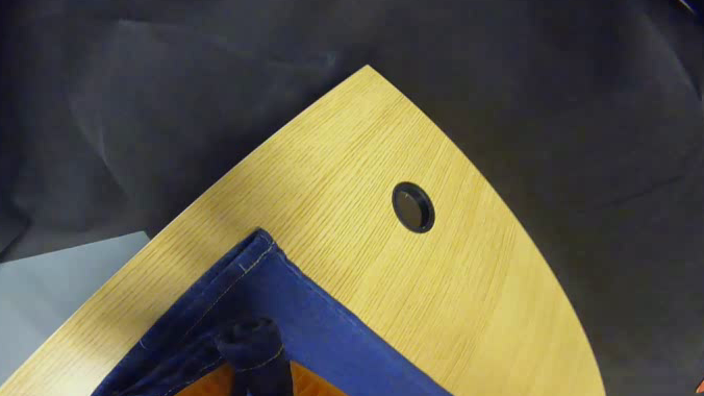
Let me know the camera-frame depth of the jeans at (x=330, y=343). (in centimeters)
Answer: about 23.3 cm
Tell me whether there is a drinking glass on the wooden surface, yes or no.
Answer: No, there isn't one.
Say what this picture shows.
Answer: A pale wooden tabletop with a curved edge and a round dark fitting has a piece of dark blue stitched fabric lying on it, with something orange at the bottom edge and a dark background around it.
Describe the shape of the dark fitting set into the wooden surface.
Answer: It is round, like a short open ring or disc.
